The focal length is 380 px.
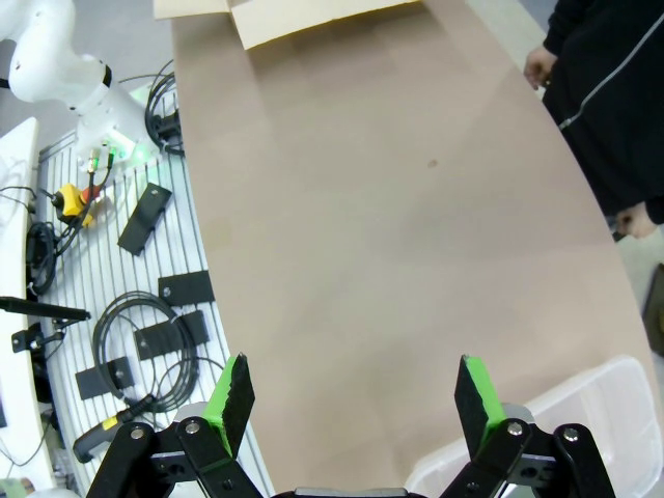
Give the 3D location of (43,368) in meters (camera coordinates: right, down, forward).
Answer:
(-0.655, 0.253, 0.643)

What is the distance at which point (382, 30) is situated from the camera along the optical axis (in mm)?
598

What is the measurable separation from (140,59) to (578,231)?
226.1 cm

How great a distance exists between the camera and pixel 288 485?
43.7 centimetres

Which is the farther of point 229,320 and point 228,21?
point 228,21

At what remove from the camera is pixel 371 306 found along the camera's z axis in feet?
1.591

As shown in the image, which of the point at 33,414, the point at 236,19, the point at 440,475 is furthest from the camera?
the point at 33,414

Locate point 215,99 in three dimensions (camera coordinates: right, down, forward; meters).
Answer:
(-0.204, -0.276, 0.595)

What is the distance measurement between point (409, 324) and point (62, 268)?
2.519ft

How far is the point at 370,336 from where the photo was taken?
47.6 cm

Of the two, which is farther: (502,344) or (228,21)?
(228,21)

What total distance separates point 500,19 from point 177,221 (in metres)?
1.966

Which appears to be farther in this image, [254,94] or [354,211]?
[254,94]

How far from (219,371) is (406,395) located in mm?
344

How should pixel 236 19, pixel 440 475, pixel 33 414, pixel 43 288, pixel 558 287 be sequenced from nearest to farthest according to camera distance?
pixel 440 475 < pixel 558 287 < pixel 236 19 < pixel 33 414 < pixel 43 288

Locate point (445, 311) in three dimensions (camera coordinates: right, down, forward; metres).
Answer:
(0.149, 0.072, 0.473)

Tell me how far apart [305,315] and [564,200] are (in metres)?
0.421

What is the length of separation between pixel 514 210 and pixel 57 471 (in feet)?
3.311

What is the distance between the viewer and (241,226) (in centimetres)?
53.1

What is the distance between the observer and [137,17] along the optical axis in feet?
6.183

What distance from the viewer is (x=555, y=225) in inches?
19.04

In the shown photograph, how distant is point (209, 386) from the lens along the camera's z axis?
0.623 m

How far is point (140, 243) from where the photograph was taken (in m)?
0.688
